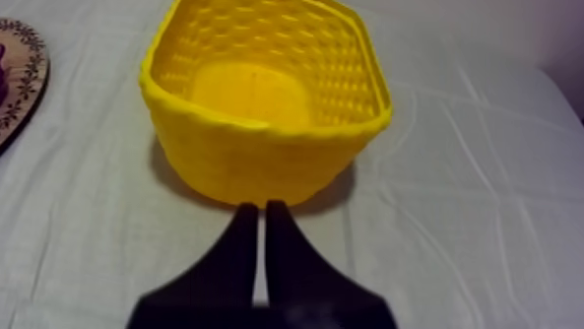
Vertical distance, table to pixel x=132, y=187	0.0 cm
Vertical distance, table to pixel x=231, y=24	5.1 cm
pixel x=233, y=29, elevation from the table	4.5 cm
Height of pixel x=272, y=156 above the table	8.1 cm
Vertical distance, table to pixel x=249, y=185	4.3 cm
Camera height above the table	26.3 cm
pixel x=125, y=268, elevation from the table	0.0 cm
